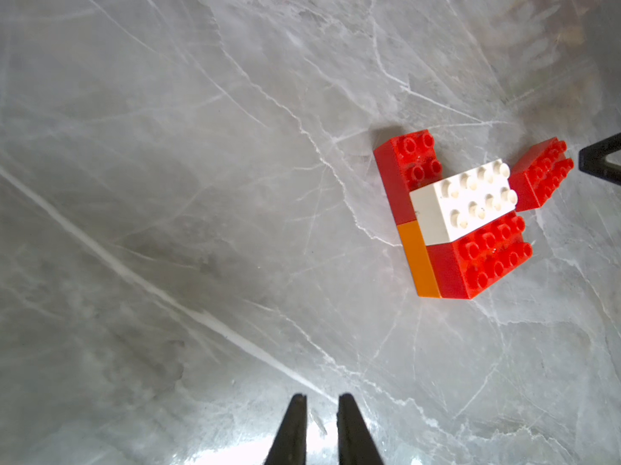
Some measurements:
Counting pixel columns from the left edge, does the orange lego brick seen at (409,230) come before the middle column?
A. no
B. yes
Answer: A.
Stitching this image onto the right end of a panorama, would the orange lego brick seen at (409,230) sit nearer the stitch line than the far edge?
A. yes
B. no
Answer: B.
